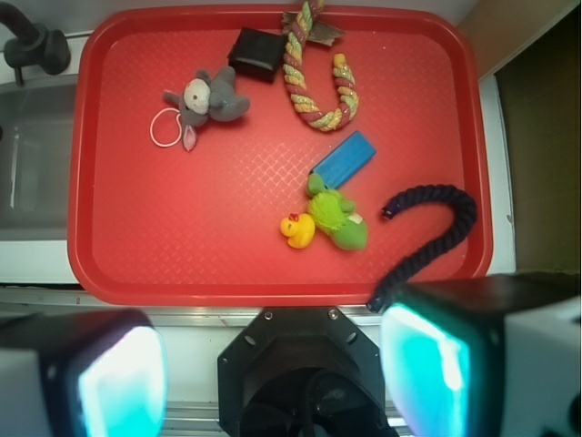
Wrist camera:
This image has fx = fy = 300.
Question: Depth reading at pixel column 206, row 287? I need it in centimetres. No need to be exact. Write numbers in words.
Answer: twenty-eight centimetres

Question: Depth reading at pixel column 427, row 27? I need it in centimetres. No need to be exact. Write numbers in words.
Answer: thirty-one centimetres

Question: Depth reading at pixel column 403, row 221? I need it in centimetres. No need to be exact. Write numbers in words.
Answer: twenty-nine centimetres

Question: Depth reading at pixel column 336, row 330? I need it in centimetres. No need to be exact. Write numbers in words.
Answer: twenty-six centimetres

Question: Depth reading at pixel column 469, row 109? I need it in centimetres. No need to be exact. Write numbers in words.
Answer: twenty-nine centimetres

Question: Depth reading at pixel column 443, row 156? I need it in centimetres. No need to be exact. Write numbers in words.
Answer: thirty centimetres

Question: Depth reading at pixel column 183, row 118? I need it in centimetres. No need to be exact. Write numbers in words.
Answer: twenty-seven centimetres

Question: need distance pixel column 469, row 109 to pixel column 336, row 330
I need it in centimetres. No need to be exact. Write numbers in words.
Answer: twenty-six centimetres

